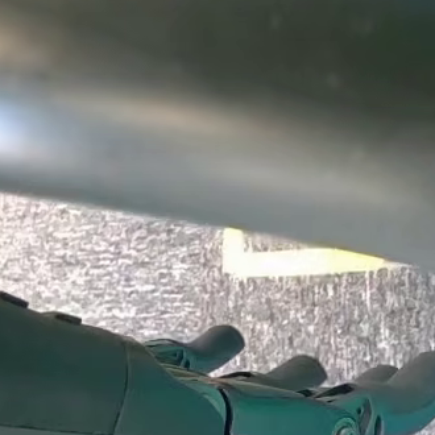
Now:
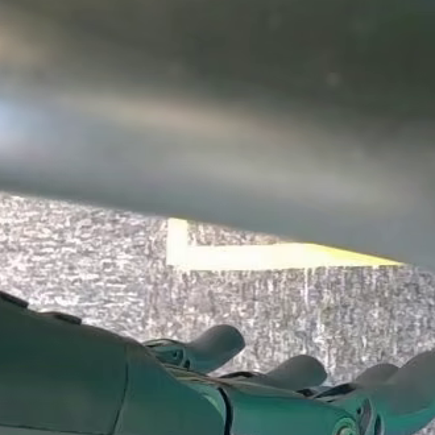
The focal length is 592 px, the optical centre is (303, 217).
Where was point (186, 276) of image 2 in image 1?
[243, 283]
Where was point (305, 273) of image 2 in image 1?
[366, 276]
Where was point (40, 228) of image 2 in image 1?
[96, 241]
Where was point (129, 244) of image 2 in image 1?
[185, 253]
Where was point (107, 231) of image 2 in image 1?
[162, 241]
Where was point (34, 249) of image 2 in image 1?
[91, 262]
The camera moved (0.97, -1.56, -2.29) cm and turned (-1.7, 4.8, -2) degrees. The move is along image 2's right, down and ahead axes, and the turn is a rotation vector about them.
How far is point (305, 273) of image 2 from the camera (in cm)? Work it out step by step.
Match in image 1: (366, 276)
Lens distortion: small
With the camera's turn undone = (366, 276) rotated by (1.7, -4.8, 2) degrees = (314, 259)
Disparity in y = 259 - 273 = -14 px
Pixels from centre = 259 - 217 = 42 px
Depth = (focal length * move down - pixels from centre * move ahead) / disparity = (592 * (-1.56) - 42 * (-2.29)) / (-14) = (-923.52 - (-96.18)) / (-14) = -827.34 / (-14) = 59.1 cm
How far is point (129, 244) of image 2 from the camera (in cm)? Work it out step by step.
Match in image 1: (185, 253)
Lens distortion: small
With the camera's turn undone = (185, 253) rotated by (1.7, -4.8, 2) degrees = (132, 231)
Disparity in y = 231 - 244 = -13 px
Pixels from centre = 231 - 217 = 14 px
Depth = (focal length * move down - pixels from centre * move ahead) / disparity = (592 * (-1.56) - 14 * (-2.29)) / (-13) = (-923.52 - (-32.06)) / (-13) = -891.46 / (-13) = 68.6 cm
